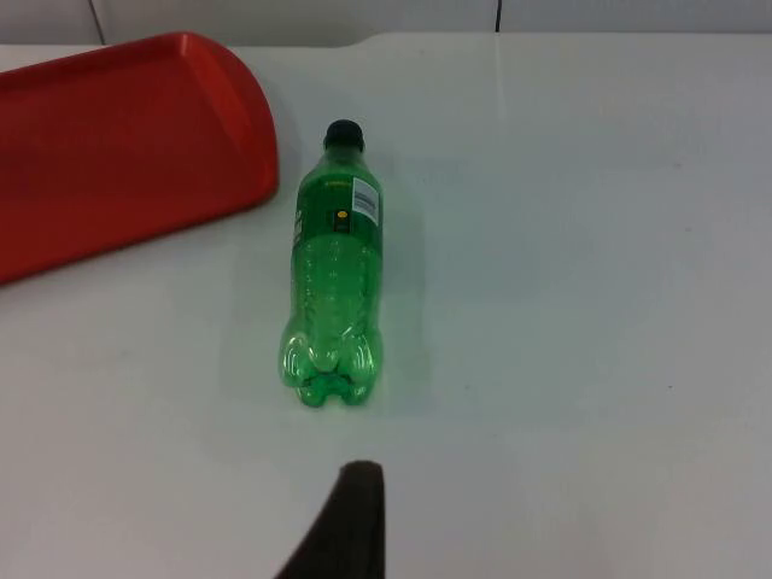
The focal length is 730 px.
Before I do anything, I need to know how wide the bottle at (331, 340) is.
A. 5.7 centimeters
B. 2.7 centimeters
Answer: A
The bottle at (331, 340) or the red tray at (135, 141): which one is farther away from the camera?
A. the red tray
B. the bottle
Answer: A
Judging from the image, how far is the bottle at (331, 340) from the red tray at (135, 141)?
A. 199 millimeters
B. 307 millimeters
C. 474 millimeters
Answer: B
